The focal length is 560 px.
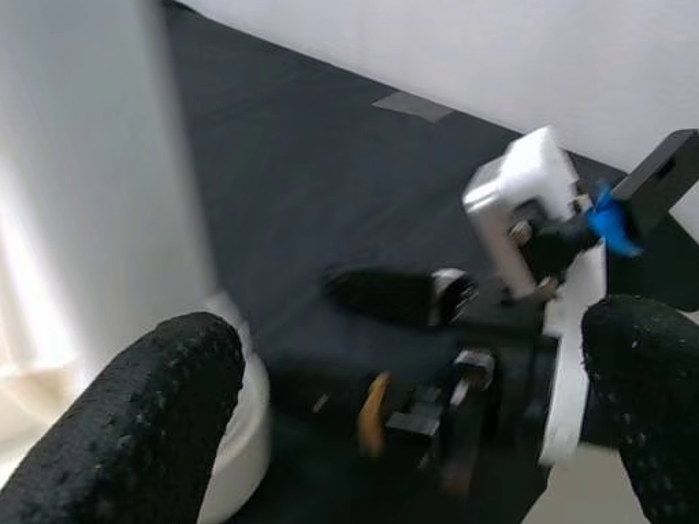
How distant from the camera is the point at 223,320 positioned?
101mm

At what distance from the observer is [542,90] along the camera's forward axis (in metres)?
0.49

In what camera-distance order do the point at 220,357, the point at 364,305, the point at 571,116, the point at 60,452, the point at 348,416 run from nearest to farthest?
1. the point at 60,452
2. the point at 220,357
3. the point at 348,416
4. the point at 364,305
5. the point at 571,116

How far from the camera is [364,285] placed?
0.889ft

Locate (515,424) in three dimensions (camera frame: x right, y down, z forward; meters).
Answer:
(0.060, 0.059, 0.196)

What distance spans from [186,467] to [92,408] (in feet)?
0.05

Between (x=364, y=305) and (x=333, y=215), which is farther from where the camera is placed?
(x=333, y=215)

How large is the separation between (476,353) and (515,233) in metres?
0.05

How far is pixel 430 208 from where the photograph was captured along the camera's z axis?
0.39m

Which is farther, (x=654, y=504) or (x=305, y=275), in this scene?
(x=305, y=275)

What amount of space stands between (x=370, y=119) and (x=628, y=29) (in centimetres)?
22.4

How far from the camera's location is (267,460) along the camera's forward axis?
189 mm

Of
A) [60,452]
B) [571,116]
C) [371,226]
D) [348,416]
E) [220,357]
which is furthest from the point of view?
[571,116]

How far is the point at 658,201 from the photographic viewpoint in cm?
17.6

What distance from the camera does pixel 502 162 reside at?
0.21 meters

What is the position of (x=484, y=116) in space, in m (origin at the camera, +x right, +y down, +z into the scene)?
(0.134, -0.143, 0.543)

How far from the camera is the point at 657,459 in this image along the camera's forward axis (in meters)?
0.07

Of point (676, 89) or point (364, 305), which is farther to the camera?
point (676, 89)

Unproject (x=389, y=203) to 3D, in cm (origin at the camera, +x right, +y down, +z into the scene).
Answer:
(2.9, -4.2, 39.2)

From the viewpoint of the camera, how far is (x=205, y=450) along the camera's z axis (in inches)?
3.29

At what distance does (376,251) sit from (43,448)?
0.927ft

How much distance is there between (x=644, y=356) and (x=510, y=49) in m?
0.47

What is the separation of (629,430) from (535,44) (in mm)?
466
